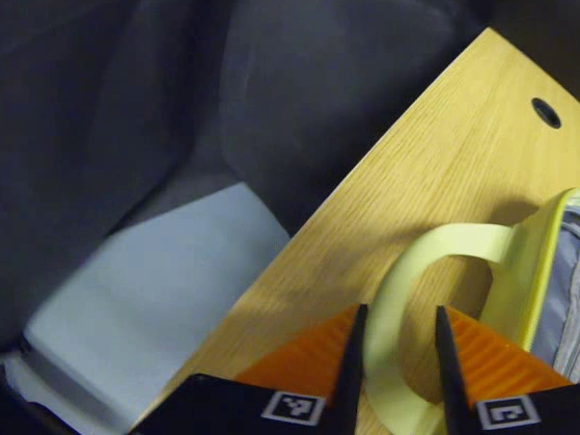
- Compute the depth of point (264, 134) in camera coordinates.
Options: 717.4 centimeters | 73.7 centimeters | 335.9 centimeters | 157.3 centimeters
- 73.7 centimeters
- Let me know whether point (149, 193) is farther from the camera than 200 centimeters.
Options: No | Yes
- No
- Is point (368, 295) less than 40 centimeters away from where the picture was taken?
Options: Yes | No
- Yes
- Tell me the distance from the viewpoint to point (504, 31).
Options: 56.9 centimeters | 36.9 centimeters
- 36.9 centimeters
